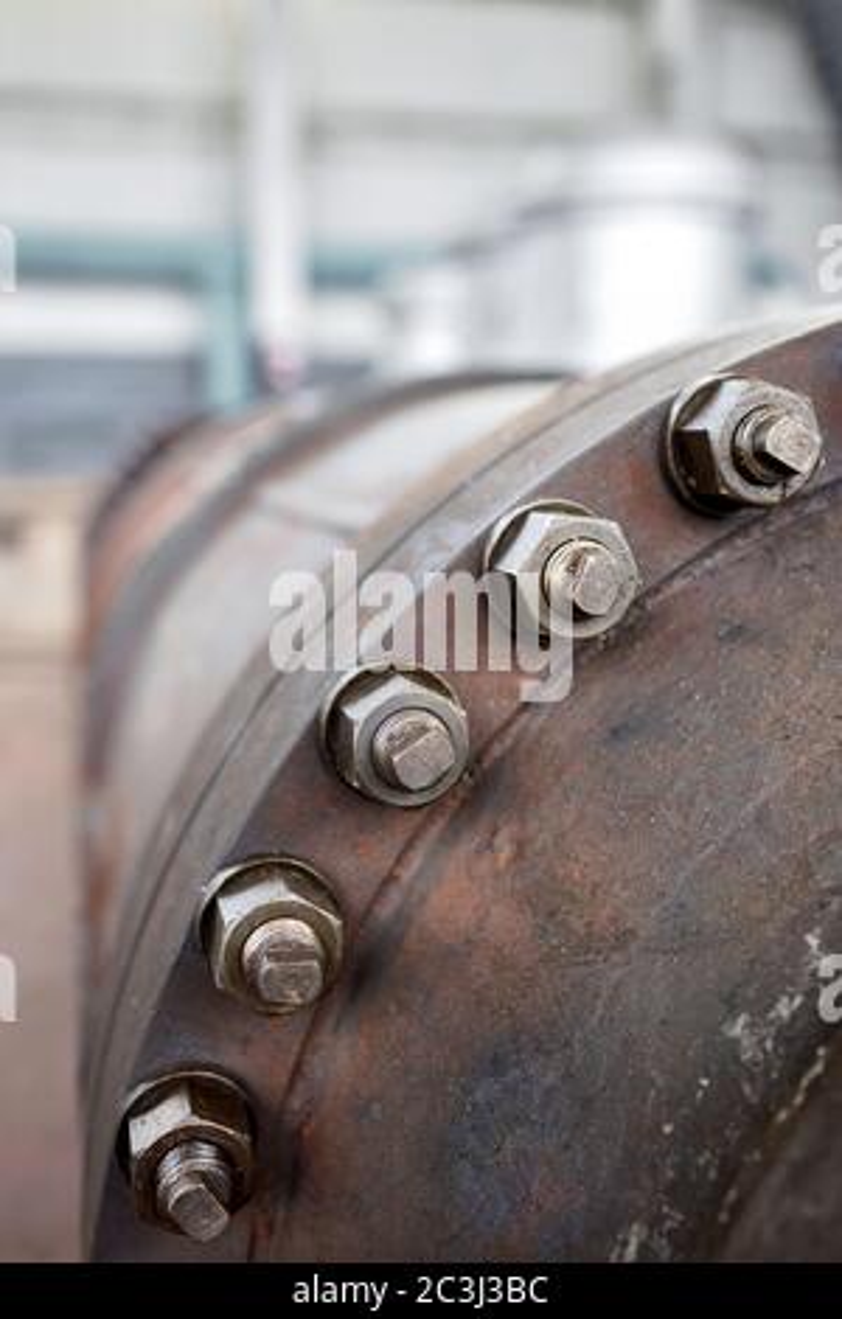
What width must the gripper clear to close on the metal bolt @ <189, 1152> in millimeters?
about 40 mm

